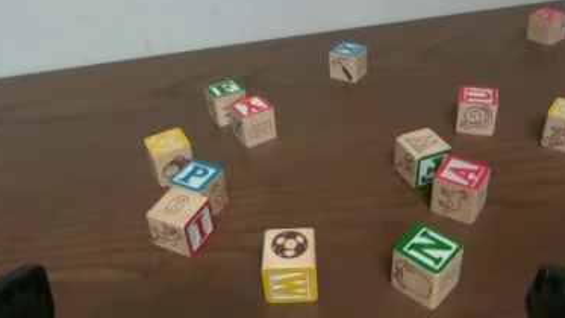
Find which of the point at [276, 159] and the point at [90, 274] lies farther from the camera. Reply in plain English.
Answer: Between the point at [276, 159] and the point at [90, 274], the greater distance from the camera belongs to the point at [276, 159].
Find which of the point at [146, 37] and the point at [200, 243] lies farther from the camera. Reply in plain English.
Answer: Between the point at [146, 37] and the point at [200, 243], the greater distance from the camera belongs to the point at [146, 37].
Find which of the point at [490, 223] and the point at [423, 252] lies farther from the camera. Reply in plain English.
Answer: Between the point at [490, 223] and the point at [423, 252], the greater distance from the camera belongs to the point at [490, 223].
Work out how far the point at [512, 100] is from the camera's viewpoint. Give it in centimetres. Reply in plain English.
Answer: The camera is separated from the point at [512, 100] by 45.1 cm.
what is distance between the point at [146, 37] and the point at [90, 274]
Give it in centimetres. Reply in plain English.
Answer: A string stretched from the point at [146, 37] to the point at [90, 274] would measure 34.5 cm.
